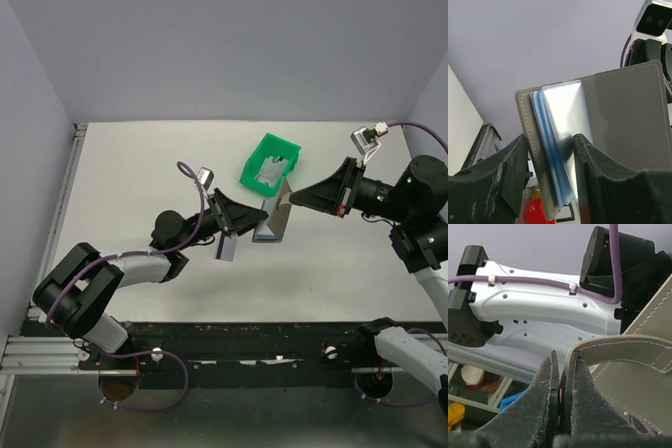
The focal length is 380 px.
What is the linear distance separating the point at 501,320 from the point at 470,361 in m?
0.423

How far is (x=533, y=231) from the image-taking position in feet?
2.609

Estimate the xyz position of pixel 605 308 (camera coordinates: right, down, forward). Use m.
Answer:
(0.051, -0.030, 0.417)

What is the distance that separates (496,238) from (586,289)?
1.513 feet

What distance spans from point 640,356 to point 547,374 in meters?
0.071

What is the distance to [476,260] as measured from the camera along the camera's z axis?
18.15 inches

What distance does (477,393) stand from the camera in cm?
265.0

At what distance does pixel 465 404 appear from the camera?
2.547m

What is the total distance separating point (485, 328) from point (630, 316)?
0.196m

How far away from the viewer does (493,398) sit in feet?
8.548

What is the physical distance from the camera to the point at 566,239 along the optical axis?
81.3cm

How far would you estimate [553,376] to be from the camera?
0.116m

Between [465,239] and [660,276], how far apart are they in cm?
54.1

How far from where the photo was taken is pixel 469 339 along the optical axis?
0.518 m

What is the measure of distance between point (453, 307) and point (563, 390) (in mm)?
364

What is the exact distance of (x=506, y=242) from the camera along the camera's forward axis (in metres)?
0.801

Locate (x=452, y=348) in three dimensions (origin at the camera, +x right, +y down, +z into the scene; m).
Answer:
(-0.243, 0.028, 0.884)

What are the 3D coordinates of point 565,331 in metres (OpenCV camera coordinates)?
(0.009, -0.008, 0.555)
